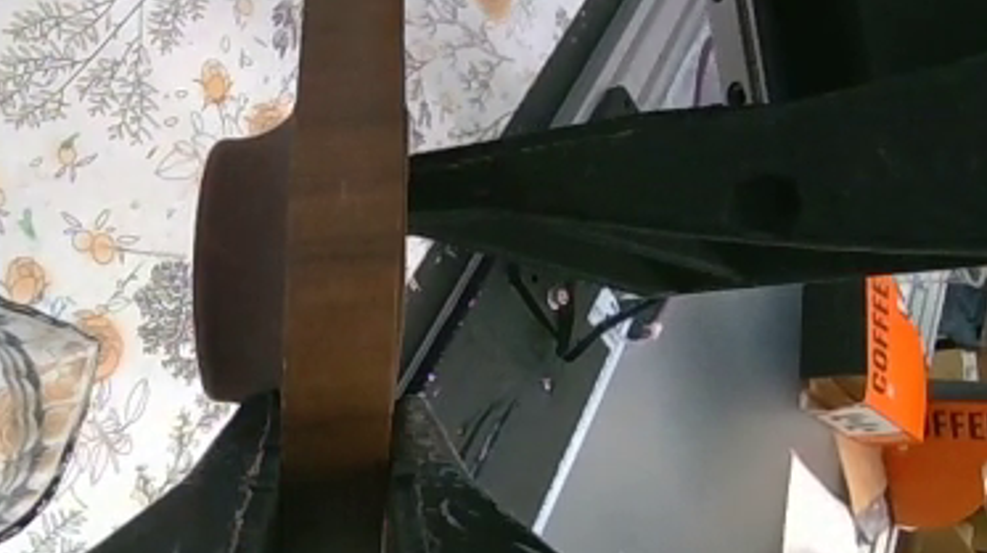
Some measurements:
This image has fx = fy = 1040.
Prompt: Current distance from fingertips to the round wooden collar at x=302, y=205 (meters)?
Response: about 0.047 meters

